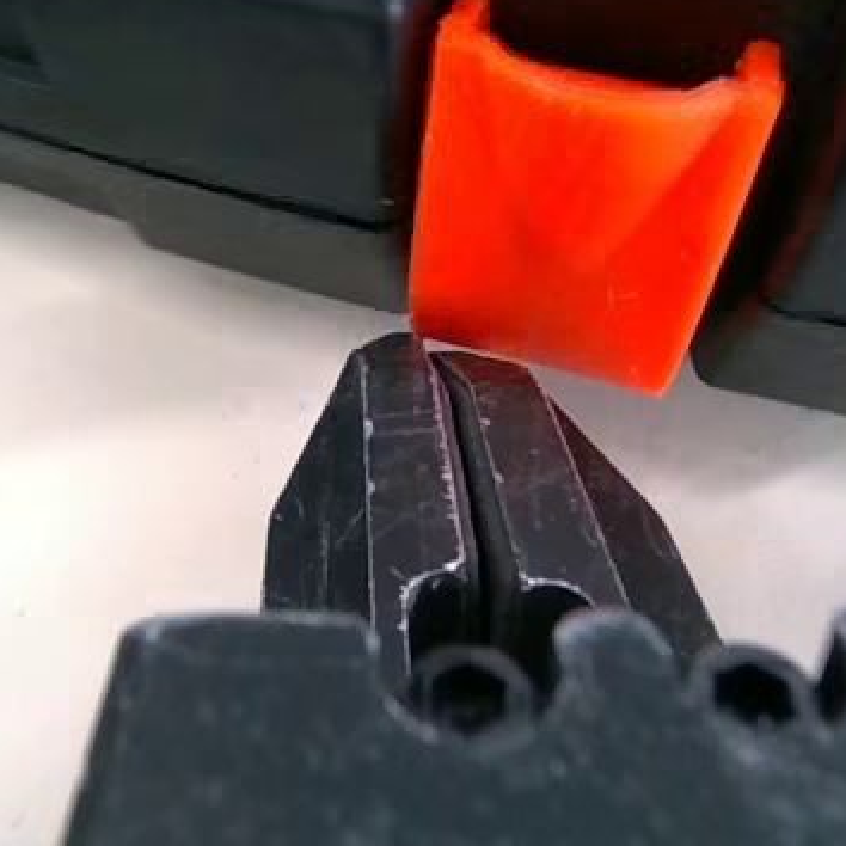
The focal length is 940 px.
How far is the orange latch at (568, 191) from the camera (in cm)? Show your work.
True span ≈ 2.8 cm
Edge pixels: (419, 162), (738, 224)
Span in pixels = √((738 − 419)² + (224 − 162)²) = 325 px
Depth = focal length × true span / span in pixels = 940 × 2.8 / 325 = 8.1 cm
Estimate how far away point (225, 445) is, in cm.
12.4
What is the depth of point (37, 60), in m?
0.101
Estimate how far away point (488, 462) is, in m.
0.072
